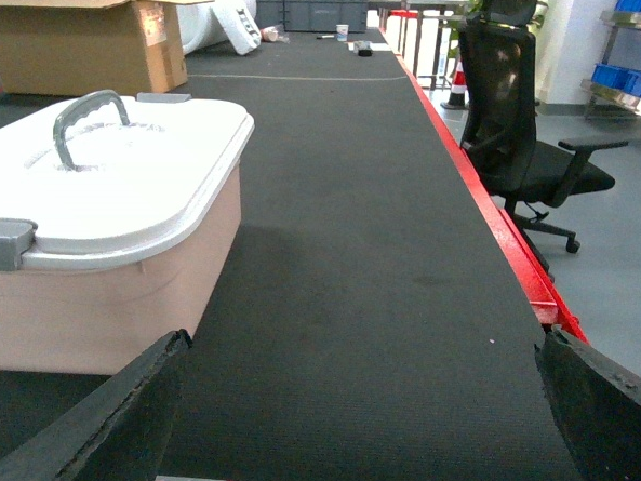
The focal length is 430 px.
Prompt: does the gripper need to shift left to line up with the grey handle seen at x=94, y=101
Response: Yes.

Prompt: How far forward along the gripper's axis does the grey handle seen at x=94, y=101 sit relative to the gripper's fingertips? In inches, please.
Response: 12.3 inches.

